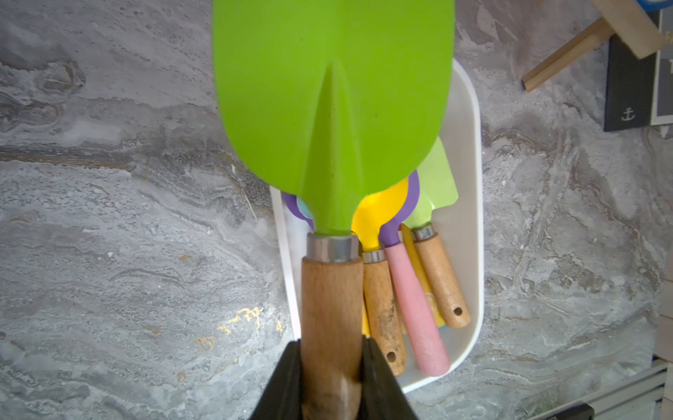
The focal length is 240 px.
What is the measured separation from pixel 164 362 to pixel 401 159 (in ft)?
0.801

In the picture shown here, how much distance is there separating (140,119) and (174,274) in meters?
0.114

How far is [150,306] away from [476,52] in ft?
1.246

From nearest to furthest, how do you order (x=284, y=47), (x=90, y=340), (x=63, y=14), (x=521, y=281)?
(x=284, y=47) < (x=63, y=14) < (x=90, y=340) < (x=521, y=281)

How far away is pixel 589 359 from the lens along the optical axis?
1.192ft

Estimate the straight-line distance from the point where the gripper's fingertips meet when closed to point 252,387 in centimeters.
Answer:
17.9

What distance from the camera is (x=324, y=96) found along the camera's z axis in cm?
6.9

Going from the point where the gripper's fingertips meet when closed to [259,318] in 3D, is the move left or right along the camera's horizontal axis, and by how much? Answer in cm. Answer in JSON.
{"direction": "left", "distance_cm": 6.5}

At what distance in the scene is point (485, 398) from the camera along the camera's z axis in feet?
1.022

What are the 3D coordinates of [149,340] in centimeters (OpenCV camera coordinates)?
(-14.9, 9.7, 19.4)

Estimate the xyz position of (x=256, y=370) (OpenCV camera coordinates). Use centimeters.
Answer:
(-7.0, 13.7, 22.2)

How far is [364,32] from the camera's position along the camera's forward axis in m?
0.065

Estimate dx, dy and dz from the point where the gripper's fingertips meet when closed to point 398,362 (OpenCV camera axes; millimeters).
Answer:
(50, 52, 78)

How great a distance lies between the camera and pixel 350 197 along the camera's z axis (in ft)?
0.248

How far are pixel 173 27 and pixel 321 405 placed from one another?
23.8 centimetres

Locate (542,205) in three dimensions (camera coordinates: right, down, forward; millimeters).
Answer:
(269, -11, 298)

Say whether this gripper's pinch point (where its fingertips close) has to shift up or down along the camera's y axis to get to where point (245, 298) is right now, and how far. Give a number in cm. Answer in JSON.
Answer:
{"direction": "down", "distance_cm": 1.9}

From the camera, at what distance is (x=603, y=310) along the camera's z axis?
358mm

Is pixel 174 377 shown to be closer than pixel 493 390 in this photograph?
Yes

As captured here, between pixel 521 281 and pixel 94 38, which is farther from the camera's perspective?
pixel 521 281

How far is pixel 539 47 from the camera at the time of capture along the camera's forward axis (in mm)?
266

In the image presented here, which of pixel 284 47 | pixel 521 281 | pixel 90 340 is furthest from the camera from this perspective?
pixel 521 281

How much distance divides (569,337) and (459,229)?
32.2 cm

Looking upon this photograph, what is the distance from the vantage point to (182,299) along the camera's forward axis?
0.647 ft

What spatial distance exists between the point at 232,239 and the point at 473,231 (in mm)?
200

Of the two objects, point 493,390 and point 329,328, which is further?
point 493,390

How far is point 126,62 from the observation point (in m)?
0.168
